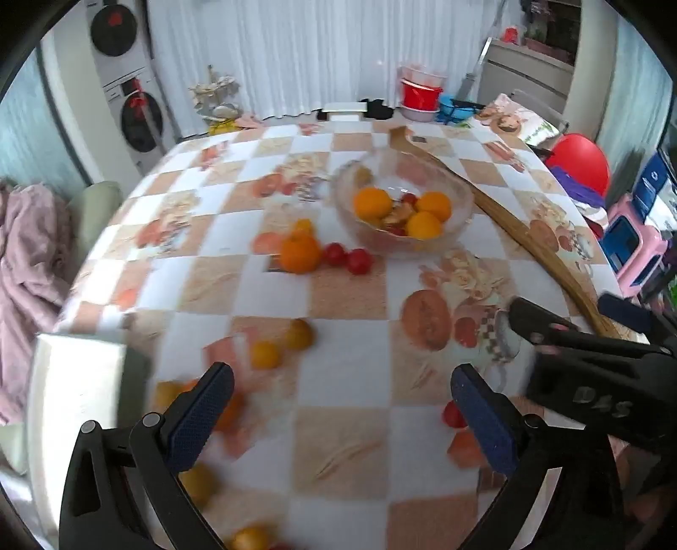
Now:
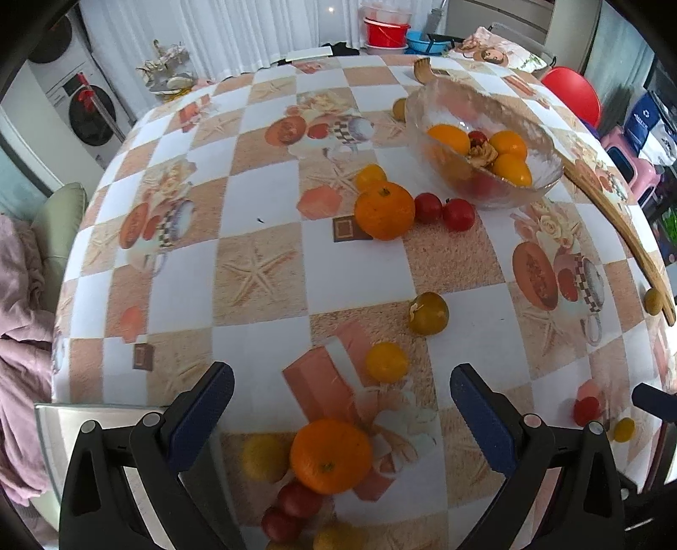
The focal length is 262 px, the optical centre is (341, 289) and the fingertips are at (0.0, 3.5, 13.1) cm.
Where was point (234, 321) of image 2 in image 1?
[188, 310]
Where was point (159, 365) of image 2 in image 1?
[136, 329]
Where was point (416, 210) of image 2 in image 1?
[323, 255]
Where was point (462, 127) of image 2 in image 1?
[392, 190]
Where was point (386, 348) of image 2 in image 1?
[268, 347]
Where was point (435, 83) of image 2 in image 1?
[381, 153]
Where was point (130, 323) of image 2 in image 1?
[126, 299]
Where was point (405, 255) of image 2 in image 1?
[307, 288]
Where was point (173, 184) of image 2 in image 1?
[182, 211]
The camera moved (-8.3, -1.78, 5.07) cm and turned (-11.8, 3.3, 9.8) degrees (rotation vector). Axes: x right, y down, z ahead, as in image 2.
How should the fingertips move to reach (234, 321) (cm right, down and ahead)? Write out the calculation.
In image 1: (188, 310)
Lens distortion: too large to triangulate
Depth ≈ 15.1 cm
Right of the camera ≈ -6.6 cm
Down from the camera ≈ 2.0 cm
Offset = (right, down, depth) − fingertips = (-6.6, 2.0, 15.1) − (0.0, 3.5, 13.1) = (-6.6, -1.5, 2.0) cm
Between the fingers? no
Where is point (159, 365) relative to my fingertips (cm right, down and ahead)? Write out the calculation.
In image 1: (136, 329)
Lens distortion: too large to triangulate
Depth ≈ 14.3 cm
Right of the camera ≈ -12.5 cm
Down from the camera ≈ 5.3 cm
Offset = (right, down, depth) − fingertips = (-12.5, 5.3, 14.3) − (0.0, 3.5, 13.1) = (-12.5, 1.8, 1.2) cm
Between the fingers? no
